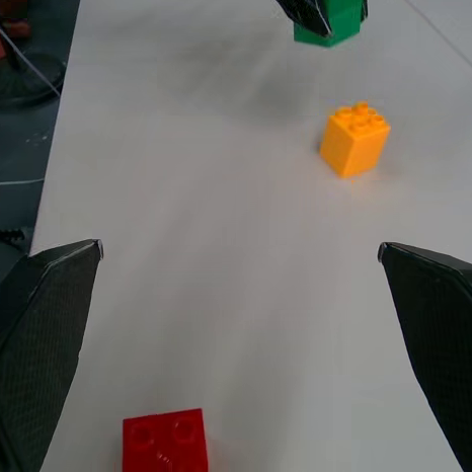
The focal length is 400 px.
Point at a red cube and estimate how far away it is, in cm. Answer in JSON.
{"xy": [166, 442], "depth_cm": 14.5}
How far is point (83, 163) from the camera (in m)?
0.29
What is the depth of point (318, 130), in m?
0.31
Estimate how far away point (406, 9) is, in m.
0.47
